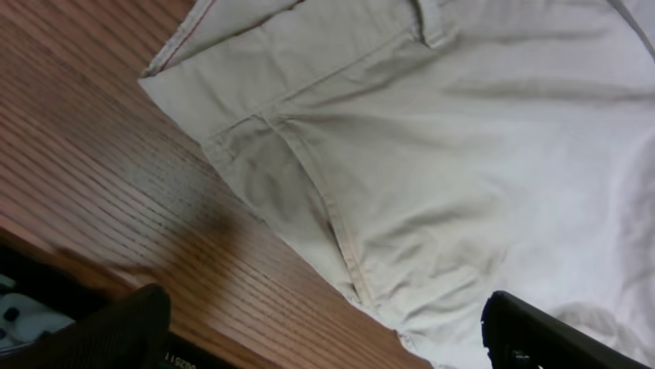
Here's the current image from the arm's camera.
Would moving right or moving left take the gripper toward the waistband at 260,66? left
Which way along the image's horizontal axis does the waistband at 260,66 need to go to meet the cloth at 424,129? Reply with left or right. right
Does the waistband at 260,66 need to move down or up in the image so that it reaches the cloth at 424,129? down
